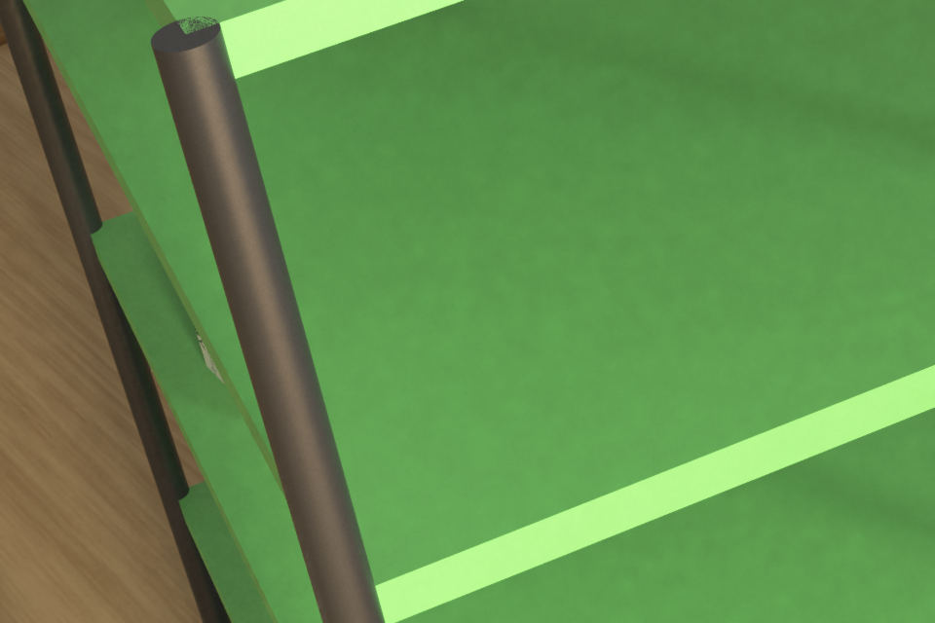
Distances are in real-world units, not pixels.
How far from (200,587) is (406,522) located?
0.534 metres

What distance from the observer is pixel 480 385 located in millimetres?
562

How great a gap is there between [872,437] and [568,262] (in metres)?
0.183

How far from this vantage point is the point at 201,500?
39.78 inches

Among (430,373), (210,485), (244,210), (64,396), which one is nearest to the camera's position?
(244,210)

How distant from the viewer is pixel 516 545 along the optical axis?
0.517m

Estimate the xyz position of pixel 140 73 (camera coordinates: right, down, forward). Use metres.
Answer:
(-0.103, -0.075, 0.731)

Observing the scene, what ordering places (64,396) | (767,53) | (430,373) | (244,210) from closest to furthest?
(244,210) < (430,373) < (767,53) < (64,396)

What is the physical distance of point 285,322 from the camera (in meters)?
0.459

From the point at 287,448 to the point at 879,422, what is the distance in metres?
0.147

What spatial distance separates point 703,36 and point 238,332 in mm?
263

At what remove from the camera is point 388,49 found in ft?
2.341

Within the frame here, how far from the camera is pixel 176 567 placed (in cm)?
122.0

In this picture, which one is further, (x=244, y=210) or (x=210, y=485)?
(x=210, y=485)

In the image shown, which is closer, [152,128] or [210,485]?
[152,128]

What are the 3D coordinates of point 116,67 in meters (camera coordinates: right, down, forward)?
(-0.112, -0.078, 0.737)

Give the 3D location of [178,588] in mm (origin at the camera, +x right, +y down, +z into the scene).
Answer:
(-150, 144, 1206)

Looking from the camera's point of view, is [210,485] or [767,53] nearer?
[767,53]

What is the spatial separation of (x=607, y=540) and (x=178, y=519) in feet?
1.123

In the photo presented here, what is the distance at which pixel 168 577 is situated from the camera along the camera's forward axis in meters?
1.214

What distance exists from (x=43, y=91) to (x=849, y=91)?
1.221 feet

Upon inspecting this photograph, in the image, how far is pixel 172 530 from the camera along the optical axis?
1025 mm

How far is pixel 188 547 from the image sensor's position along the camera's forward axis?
40.48 inches
